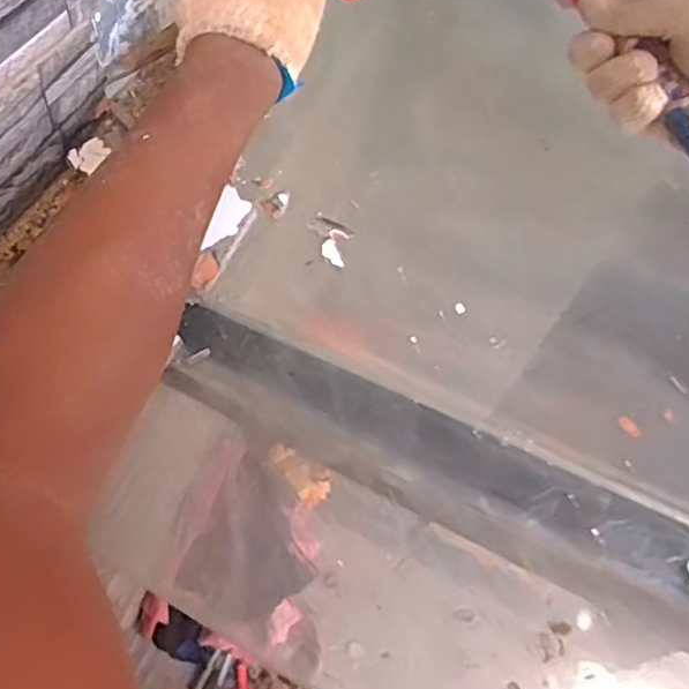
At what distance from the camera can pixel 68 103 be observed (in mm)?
369

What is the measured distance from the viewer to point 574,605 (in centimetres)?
33.8

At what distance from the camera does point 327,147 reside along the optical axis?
450mm

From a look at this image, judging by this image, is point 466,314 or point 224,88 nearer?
point 224,88

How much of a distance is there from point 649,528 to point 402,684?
0.438 ft

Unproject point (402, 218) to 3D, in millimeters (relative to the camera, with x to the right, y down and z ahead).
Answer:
(30, -80, 428)

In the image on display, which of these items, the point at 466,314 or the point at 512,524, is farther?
the point at 466,314

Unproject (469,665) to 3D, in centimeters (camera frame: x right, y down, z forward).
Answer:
(4.3, 12.5, 32.2)

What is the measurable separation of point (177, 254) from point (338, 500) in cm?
13.7

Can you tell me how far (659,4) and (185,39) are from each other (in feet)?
0.809

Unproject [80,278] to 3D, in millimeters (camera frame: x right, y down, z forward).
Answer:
(-113, -28, 272)

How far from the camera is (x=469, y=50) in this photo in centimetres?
52.6

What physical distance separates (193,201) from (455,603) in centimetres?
21.0

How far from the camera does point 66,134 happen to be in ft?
1.248

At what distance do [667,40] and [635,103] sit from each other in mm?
34

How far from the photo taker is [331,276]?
398mm

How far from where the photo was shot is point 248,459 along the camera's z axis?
345 millimetres

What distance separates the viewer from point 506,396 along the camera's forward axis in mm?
384

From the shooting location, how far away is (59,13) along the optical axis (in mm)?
322

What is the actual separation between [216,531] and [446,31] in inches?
16.27
